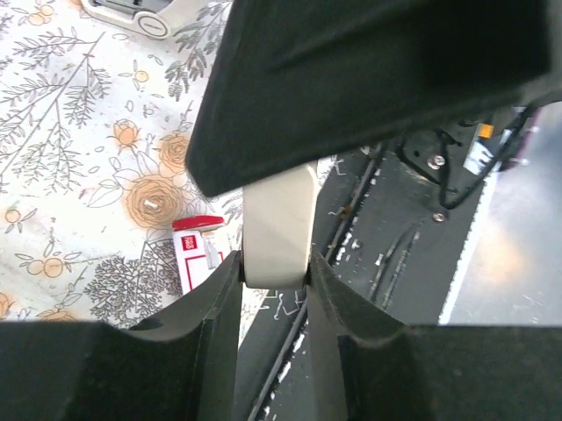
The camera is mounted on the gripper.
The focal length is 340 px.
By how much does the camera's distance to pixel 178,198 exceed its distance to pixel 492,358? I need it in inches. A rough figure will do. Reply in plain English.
The depth of pixel 178,198 exceeds that of pixel 492,358 by 9 inches.
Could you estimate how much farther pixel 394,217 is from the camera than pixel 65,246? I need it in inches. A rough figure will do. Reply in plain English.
From the camera, pixel 394,217 is more distant than pixel 65,246 by 3 inches.
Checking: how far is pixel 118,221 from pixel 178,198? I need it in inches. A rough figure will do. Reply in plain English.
The segment joining pixel 118,221 and pixel 178,198 has a length of 2 inches.
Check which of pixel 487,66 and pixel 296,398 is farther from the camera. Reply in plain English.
Ranking pixel 487,66 and pixel 296,398 by depth, the farther comes out as pixel 296,398.
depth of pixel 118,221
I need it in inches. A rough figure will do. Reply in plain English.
The depth at pixel 118,221 is 9 inches.
